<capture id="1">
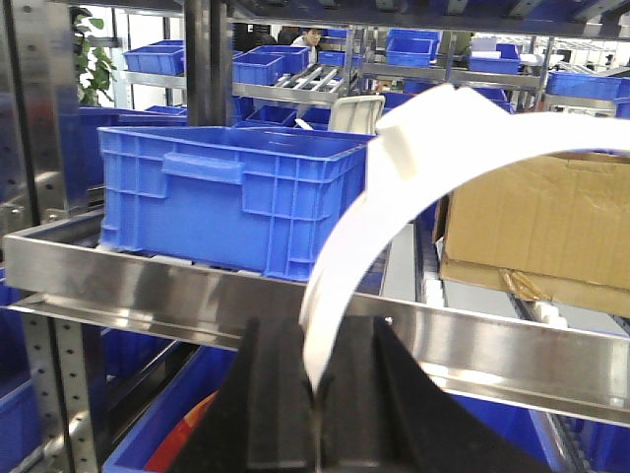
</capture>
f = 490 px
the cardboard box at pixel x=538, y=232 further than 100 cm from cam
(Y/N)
N
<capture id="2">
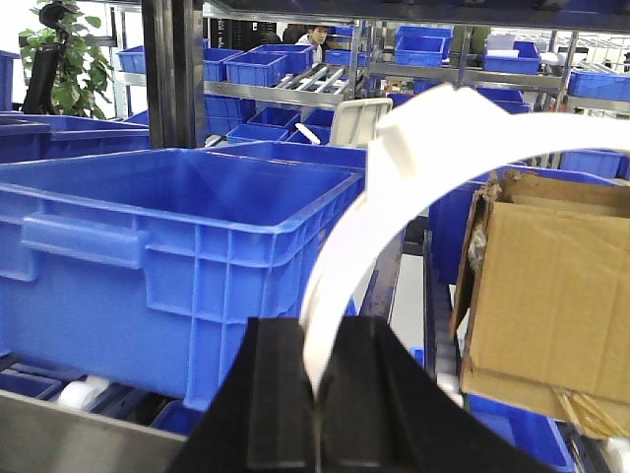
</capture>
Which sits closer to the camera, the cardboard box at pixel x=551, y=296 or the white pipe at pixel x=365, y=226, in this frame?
white pipe
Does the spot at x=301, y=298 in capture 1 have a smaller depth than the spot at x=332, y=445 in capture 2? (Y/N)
N
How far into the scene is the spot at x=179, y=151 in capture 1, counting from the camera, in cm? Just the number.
62.0
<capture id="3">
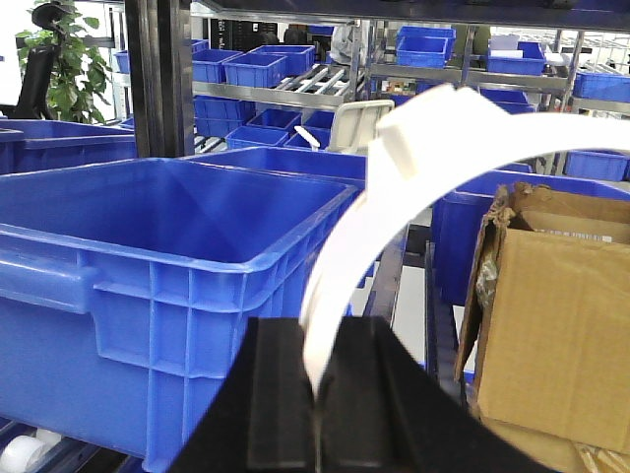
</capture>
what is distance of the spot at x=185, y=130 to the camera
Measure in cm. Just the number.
89.1
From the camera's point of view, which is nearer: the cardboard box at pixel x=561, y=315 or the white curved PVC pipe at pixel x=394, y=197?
white curved PVC pipe
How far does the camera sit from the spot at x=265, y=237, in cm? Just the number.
72.2
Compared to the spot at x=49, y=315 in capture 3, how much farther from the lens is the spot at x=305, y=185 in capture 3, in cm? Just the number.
35.8
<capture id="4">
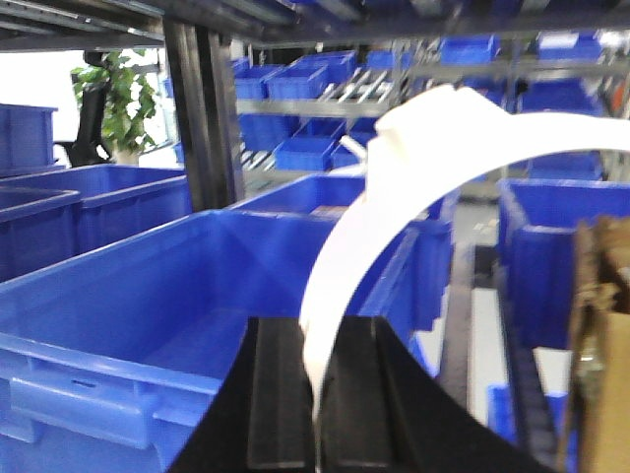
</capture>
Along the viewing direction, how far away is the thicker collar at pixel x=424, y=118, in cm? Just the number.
11.4
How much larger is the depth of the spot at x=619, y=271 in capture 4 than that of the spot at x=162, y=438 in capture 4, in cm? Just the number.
14.8
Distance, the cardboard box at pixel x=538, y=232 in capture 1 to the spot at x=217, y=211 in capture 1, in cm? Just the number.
44.2
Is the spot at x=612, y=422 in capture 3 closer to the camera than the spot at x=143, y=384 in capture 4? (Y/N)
N
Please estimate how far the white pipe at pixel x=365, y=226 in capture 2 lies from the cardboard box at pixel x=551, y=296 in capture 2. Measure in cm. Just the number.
36.6
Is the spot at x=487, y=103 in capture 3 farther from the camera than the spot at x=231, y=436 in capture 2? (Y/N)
Y
